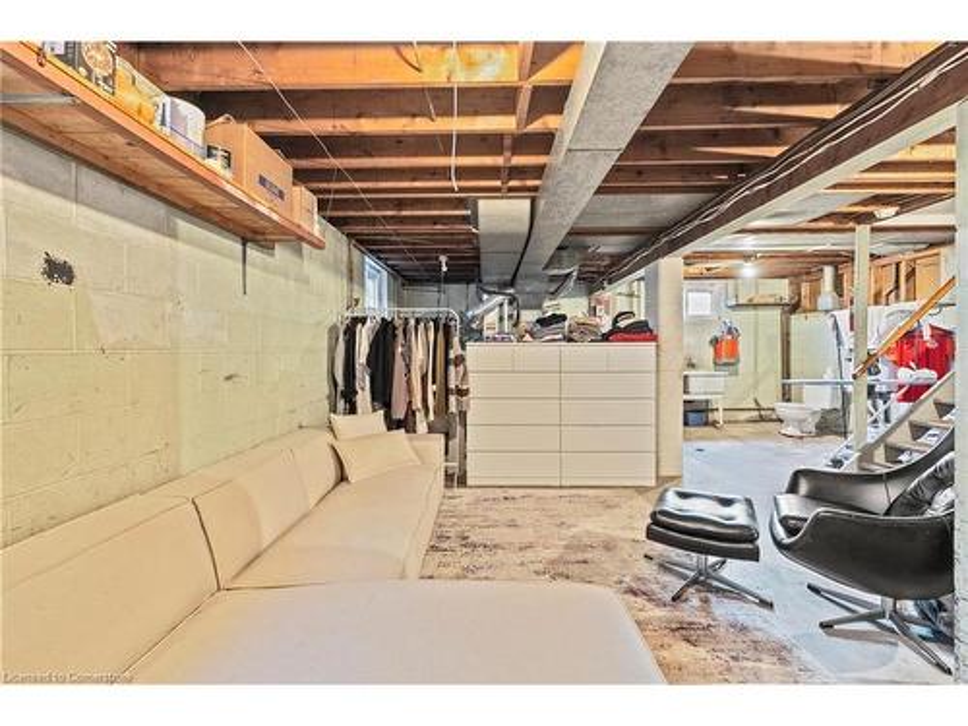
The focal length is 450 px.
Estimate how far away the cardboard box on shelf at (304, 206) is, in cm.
277.0
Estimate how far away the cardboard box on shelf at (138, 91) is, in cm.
139.4
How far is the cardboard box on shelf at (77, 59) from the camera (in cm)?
119.6
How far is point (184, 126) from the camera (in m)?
1.65
